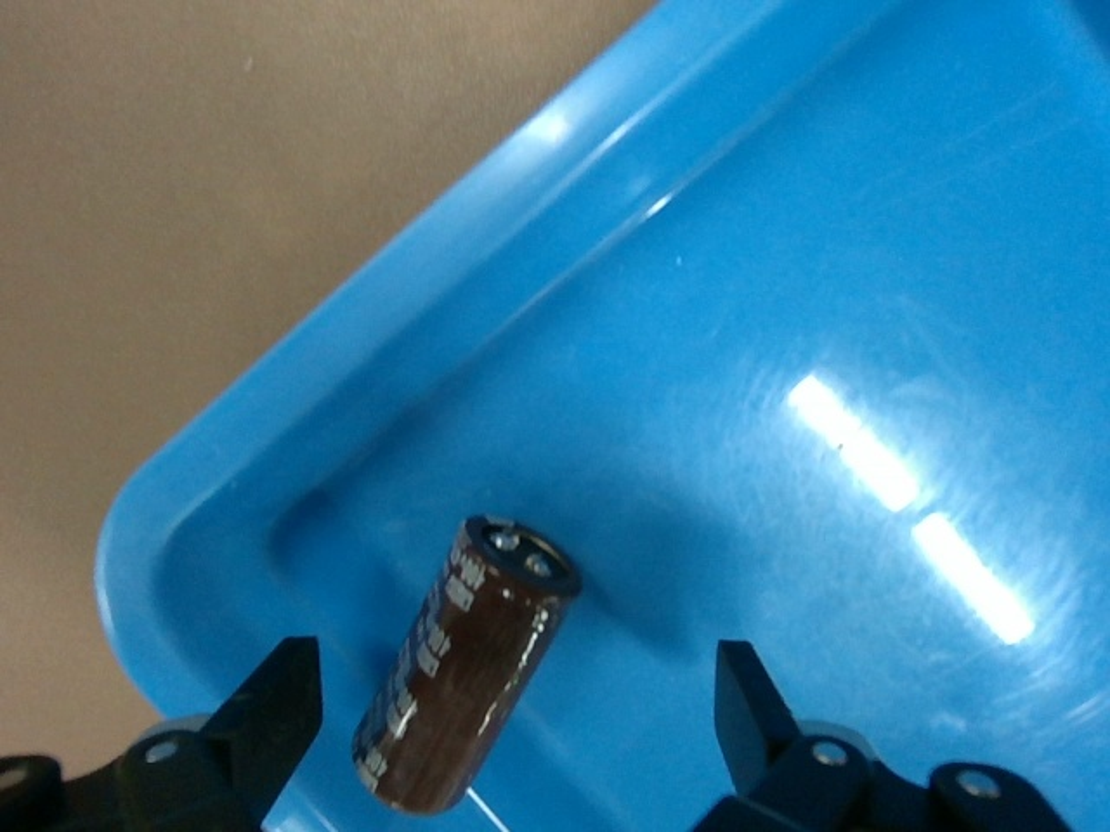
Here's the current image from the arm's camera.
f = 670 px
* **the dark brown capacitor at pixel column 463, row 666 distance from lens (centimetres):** 14
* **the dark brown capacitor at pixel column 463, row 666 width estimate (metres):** 0.03
